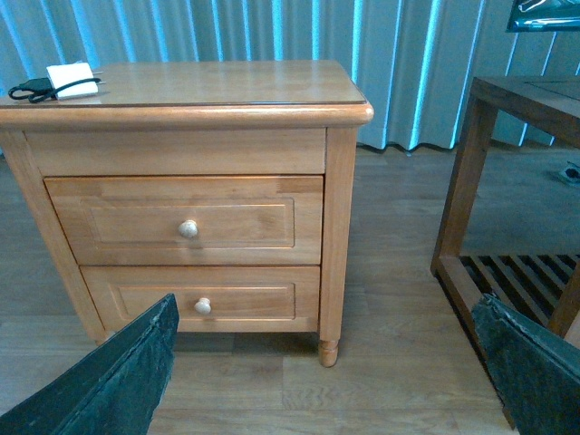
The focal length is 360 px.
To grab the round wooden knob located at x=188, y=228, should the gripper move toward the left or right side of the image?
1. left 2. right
1
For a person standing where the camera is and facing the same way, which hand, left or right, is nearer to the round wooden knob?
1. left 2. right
1
